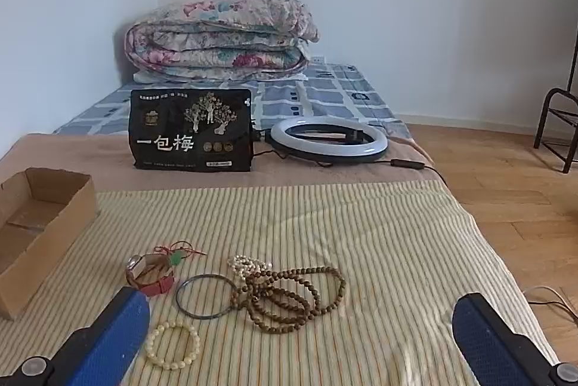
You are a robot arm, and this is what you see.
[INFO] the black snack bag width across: 15.2 cm.
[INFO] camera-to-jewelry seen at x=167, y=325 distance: 35.5 cm.
